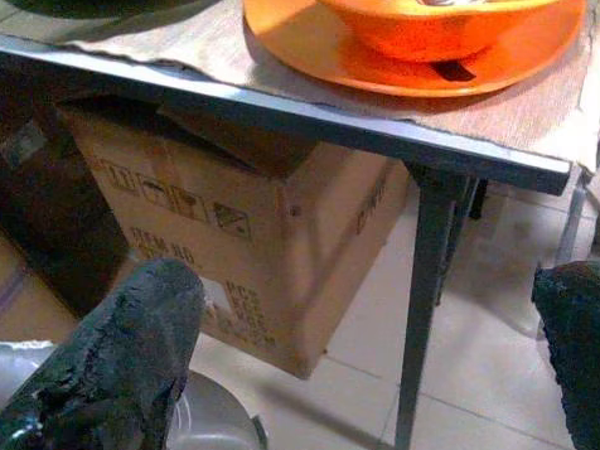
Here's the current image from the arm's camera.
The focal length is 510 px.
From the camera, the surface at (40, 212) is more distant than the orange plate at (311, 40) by 74.6 cm.
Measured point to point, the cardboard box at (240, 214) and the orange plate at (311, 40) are 35.4 cm apart.
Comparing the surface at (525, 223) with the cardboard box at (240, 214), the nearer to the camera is the cardboard box at (240, 214).
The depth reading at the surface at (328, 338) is 93.3 cm.
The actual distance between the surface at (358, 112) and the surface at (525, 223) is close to 90.0 cm.
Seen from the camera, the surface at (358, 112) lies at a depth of 29.0 cm.
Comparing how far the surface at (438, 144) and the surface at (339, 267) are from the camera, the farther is the surface at (339, 267).
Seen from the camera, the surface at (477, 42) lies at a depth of 27.8 cm.
